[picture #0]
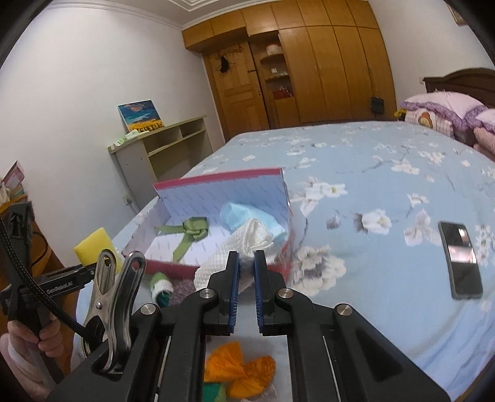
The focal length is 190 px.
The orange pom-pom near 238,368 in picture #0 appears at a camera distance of 12.2 centimetres.
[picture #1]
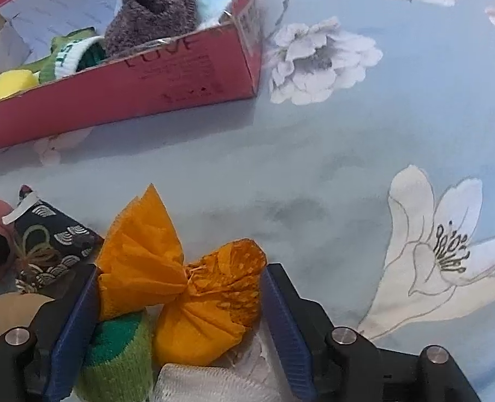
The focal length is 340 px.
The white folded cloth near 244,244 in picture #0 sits 13.7 centimetres from the camera.
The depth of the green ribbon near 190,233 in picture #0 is 33.5 centimetres.
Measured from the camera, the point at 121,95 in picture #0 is 126.8 centimetres away.
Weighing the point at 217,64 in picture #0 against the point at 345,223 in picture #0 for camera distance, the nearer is the point at 345,223 in picture #0.
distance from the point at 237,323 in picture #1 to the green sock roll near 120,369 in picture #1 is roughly 4.3 centimetres
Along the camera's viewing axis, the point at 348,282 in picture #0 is 19.9 centimetres out.
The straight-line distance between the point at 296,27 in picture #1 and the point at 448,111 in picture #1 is 11.8 centimetres.
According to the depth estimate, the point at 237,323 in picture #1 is 11.4 centimetres from the camera.
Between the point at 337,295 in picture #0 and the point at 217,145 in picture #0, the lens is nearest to the point at 337,295 in picture #0.
